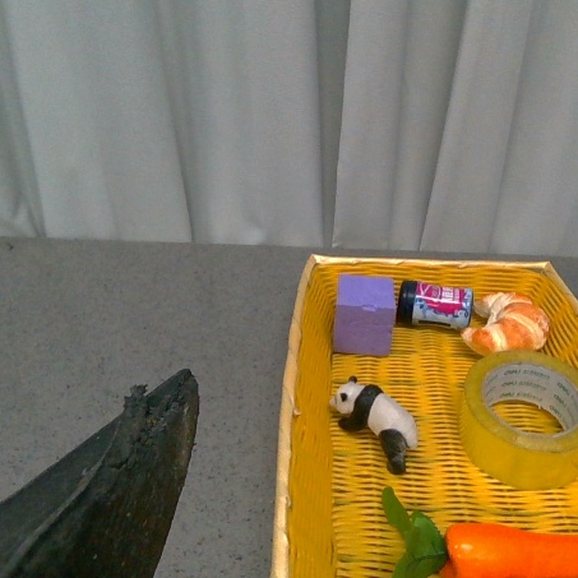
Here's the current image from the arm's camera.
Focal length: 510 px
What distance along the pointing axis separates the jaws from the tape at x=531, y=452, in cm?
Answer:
18.8
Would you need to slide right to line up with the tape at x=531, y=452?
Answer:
Yes.
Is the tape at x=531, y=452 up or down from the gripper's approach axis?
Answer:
down
